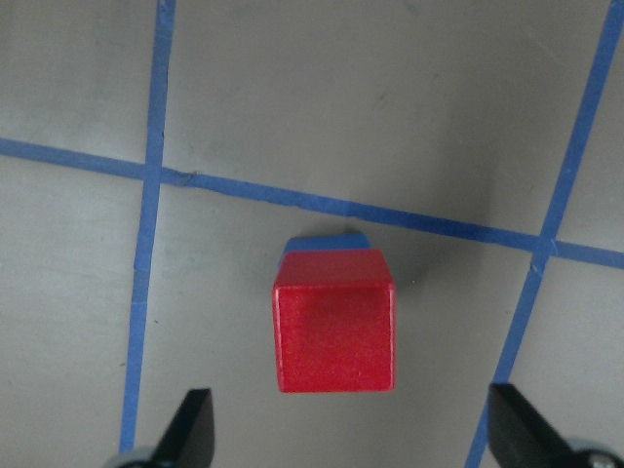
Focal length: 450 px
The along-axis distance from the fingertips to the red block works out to 0.024 m.
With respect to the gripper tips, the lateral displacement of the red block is 0.004 m left.
